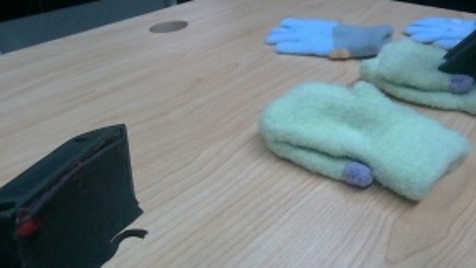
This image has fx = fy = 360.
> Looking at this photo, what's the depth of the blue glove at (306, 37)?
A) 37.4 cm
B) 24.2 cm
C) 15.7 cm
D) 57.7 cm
A
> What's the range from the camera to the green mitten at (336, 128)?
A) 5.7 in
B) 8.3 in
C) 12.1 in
B
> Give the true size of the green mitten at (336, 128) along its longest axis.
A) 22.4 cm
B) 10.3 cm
B
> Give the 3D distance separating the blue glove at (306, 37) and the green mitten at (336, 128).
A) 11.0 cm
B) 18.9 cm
B
